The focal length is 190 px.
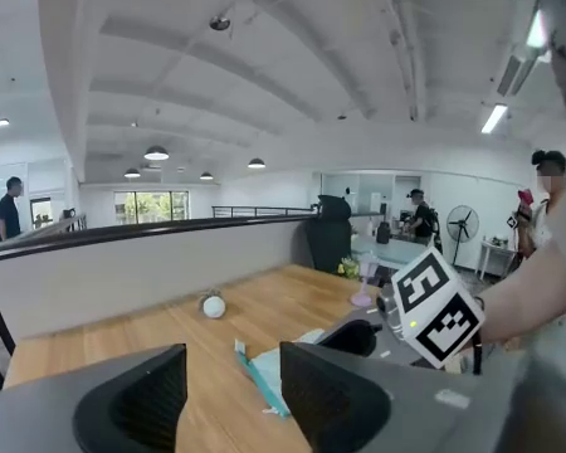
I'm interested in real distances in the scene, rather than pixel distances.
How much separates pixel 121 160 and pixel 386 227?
771.4 cm

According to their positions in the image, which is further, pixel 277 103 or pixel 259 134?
pixel 259 134

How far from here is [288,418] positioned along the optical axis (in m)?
0.221

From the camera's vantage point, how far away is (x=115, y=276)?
0.398 meters

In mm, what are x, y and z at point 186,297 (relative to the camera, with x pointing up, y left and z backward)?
(-252, 336, -580)

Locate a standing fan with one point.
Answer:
(463, 228)

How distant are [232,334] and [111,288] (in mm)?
386

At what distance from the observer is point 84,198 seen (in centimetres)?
414.8

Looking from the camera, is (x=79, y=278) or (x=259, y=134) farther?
(x=259, y=134)

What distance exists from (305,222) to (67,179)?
5.049 m

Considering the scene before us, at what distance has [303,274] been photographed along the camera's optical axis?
0.932m

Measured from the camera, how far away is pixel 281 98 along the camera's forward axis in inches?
167.52

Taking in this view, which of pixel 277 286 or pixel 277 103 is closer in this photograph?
pixel 277 286

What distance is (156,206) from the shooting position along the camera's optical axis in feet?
18.176

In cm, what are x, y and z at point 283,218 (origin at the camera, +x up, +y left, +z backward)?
(4.6, -0.4, -107.3)

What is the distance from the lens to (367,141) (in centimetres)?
528.2

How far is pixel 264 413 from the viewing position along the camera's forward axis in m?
0.225

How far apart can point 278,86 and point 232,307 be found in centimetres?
491.3
